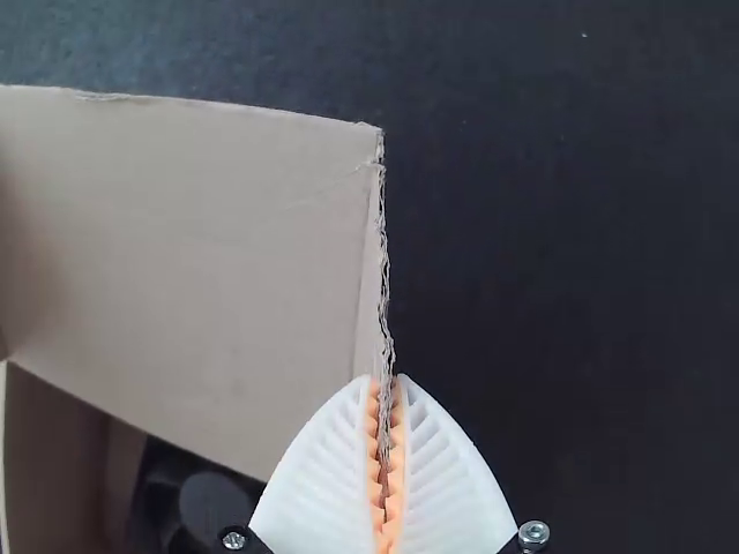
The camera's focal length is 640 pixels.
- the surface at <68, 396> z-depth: 290 mm
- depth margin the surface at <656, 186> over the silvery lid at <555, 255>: not in the image
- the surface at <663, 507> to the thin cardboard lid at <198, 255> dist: 231 mm
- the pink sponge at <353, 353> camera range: can't see any pink sponge
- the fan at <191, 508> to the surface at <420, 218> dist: 175 mm
